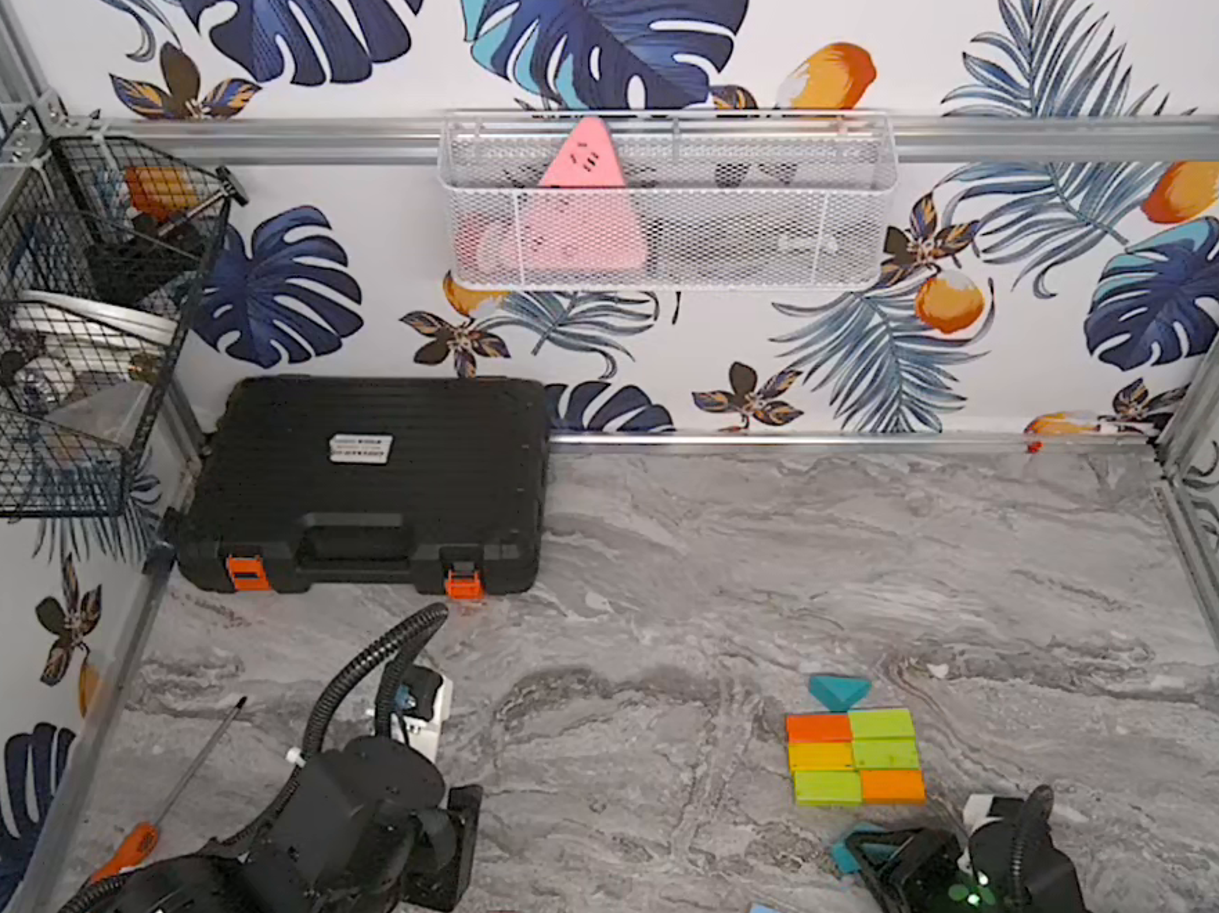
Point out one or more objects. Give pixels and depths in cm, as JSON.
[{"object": "yellow block", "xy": [805, 755], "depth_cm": 97.2}, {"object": "teal block", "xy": [836, 693], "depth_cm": 99.7}, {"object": "white wire shelf basket", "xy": [550, 198], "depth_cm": 93.2}, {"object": "pink triangle sign", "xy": [583, 219], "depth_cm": 91.7}, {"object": "black wire basket", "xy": [25, 365], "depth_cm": 85.2}, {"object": "black tool case", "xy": [307, 484], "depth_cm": 112.0}]
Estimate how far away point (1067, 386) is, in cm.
123.8
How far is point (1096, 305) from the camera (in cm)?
113.4
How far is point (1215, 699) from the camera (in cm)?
102.0
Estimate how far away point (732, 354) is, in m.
1.193
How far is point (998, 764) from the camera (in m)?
0.979
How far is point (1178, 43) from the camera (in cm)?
90.8
